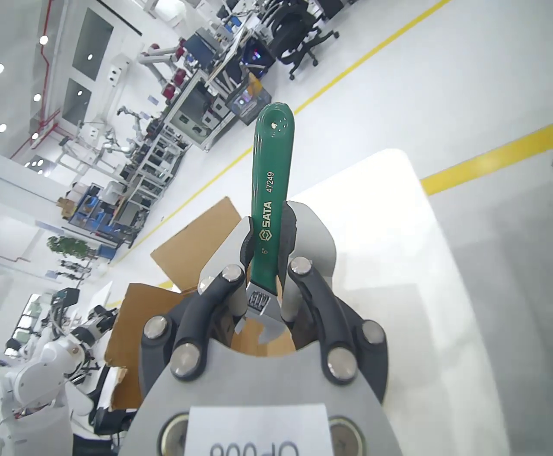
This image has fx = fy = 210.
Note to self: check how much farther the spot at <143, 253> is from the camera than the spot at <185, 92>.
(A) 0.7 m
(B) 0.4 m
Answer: (A)
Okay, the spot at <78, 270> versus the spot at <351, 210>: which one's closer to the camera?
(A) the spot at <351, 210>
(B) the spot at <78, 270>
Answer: (A)
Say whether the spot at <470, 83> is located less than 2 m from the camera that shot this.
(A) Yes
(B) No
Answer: (A)
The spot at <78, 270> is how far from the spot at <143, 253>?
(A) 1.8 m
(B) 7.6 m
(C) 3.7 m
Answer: (C)
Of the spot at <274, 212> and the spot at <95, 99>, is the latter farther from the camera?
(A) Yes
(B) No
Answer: (A)
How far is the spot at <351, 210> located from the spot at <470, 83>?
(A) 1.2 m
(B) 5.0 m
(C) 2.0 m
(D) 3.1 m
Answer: (A)
